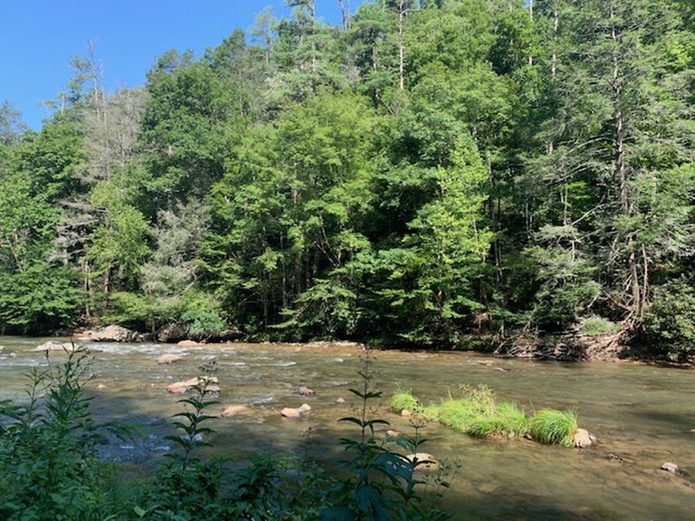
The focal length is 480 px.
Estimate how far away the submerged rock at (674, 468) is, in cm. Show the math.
Edges: (660, 465), (686, 473)
Actual span ≈ 38.3 cm
Apparent span = √((686 - 660)² + (473 - 465)²) = 27 px
Depth = focal length · actual span / apparent span = 480 · 38.3 / 27 = 680.9 cm
